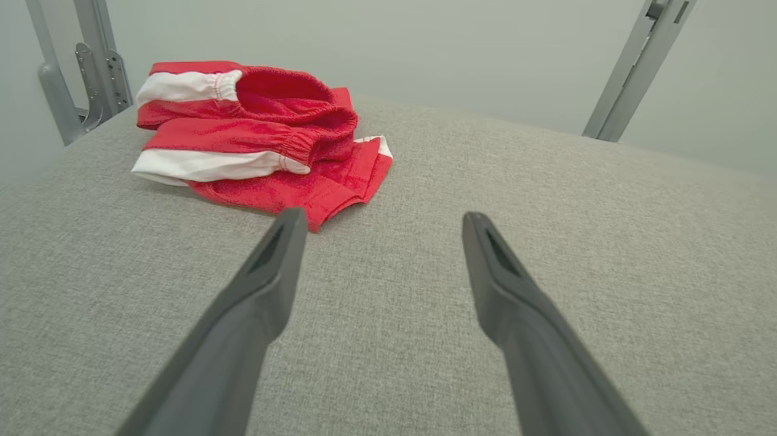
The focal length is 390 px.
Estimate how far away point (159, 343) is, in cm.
18.9
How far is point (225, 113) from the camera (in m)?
0.26
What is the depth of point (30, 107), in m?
0.64
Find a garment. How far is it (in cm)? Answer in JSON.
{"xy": [252, 141], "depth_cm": 24.7}
